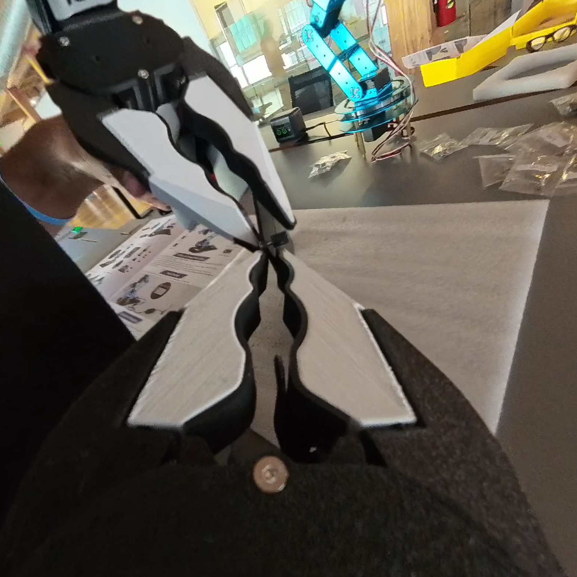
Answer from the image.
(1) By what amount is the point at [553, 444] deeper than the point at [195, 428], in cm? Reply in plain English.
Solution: 9.0 cm farther.
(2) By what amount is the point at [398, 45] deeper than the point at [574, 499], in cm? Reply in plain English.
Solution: 204.0 cm farther.
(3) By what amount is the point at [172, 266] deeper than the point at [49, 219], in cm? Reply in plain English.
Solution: 23.5 cm farther.
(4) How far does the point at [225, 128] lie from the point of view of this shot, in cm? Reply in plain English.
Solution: Roughly 16.0 cm from the viewpoint.
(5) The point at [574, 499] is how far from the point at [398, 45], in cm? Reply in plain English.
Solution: About 284.1 cm apart.
